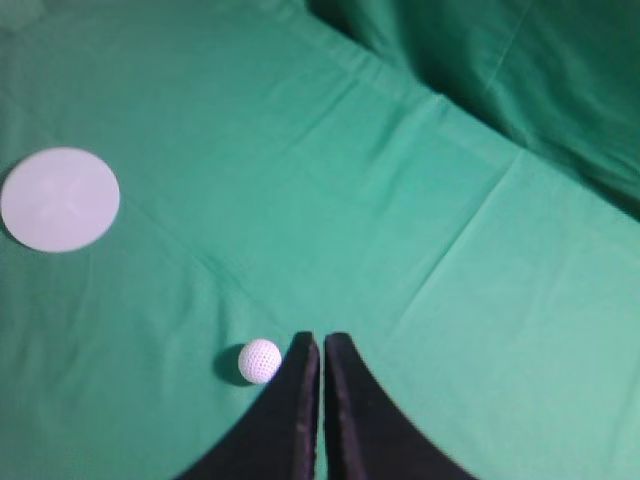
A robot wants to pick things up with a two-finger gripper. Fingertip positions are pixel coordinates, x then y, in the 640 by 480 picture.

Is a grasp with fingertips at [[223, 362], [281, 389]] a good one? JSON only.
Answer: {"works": true}

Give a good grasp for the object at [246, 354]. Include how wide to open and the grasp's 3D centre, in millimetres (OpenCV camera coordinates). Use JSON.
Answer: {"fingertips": [[229, 374], [288, 349]], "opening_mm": 60, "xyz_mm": [-61, 135, 475]}

